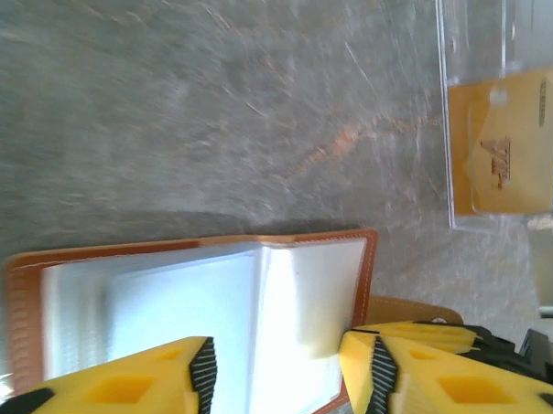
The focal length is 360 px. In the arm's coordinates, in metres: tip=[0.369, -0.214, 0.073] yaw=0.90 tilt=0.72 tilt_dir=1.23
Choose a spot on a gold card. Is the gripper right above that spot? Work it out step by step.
Gold card: pixel (504, 118)
Going straight down, the gripper lands at: (201, 287)
Gap right in the picture: about 0.183 m
Gap up in the picture: about 0.062 m
Picture right, in the arm's axes = (cos(yaw), sin(yaw)) = (cos(0.90), sin(0.90)) = (0.622, 0.783)
Picture up, in the arm's axes = (-sin(yaw), cos(yaw)) = (-0.783, 0.622)
Move = gap right * picture right + gap up * picture up = 0.183 * (0.622, 0.783) + 0.062 * (-0.783, 0.622) = (0.065, 0.182) m
Goal = tip + move = (0.369, -0.214) + (0.065, 0.182) = (0.434, -0.032) m
Length of the move = sqrt(0.065^2 + 0.182^2) = 0.193 m
Lined up (within 0.02 m)? 0.193 >= 0.02, so no
